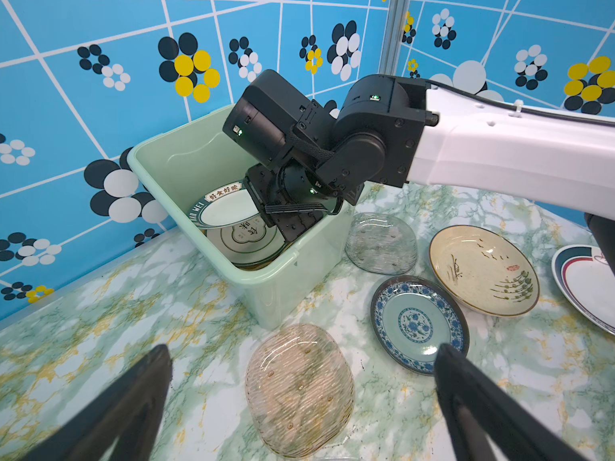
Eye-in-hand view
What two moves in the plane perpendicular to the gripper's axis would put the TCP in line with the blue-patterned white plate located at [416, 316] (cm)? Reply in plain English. Shift 19.8 cm to the right and 27.4 cm down.
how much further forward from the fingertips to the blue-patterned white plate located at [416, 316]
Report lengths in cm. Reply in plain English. It's 26.1 cm.
